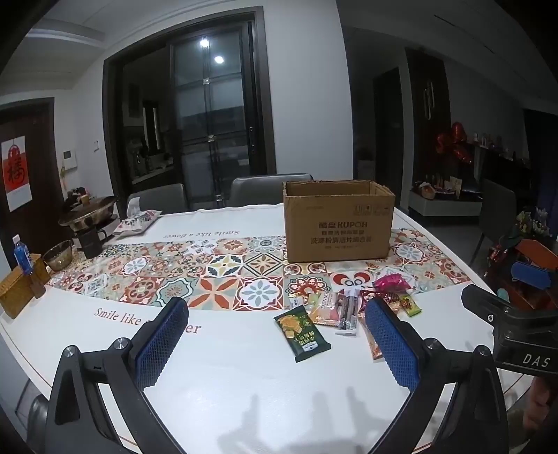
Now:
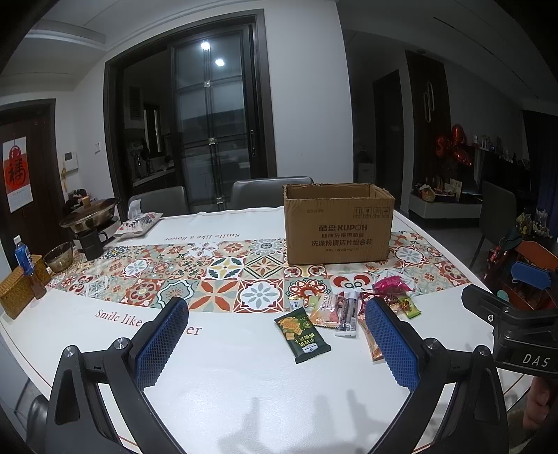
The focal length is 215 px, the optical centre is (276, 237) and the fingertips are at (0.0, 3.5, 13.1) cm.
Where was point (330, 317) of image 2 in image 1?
[330, 315]
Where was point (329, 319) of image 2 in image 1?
[329, 317]
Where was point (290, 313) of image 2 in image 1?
[290, 311]
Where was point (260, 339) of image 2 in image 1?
[259, 337]
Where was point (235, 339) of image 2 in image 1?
[235, 335]
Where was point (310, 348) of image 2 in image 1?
[310, 347]
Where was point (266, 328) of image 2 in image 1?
[266, 326]
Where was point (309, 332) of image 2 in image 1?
[309, 330]
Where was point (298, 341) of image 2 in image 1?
[298, 339]
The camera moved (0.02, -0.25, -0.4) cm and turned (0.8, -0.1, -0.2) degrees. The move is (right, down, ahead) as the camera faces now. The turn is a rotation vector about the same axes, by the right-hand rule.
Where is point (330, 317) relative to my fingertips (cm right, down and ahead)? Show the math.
Same point in image 1: (330, 315)
Lens distortion: small
Corrected for the turn = (330, 315) rotated by (-0.8, 0.1, 0.2) degrees = (330, 319)
Parallax in y = 319 − 317 = 2 px, too small to triangulate
Depth by eye ≈ 31.0 cm
Right of the camera ≈ 8.4 cm
Down from the camera ≈ 12.4 cm
From the fingertips = (right, down, depth) − fingertips = (8.4, 12.4, 31.0) − (0.0, 3.5, 13.1) = (8.4, 8.9, 17.9) cm
Would closing now pinch that exact spot? no
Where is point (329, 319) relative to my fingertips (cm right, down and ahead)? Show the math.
Same point in image 1: (329, 317)
Lens distortion: small
Corrected for the turn = (329, 317) rotated by (-0.8, 0.1, 0.2) degrees = (329, 321)
Parallax in y = 321 − 319 = 2 px, too small to triangulate
Depth by eye ≈ 31.0 cm
Right of the camera ≈ 8.3 cm
Down from the camera ≈ 12.8 cm
From the fingertips = (right, down, depth) − fingertips = (8.3, 12.8, 31.0) − (0.0, 3.5, 13.1) = (8.3, 9.3, 17.9) cm
Would closing now pinch that exact spot? no
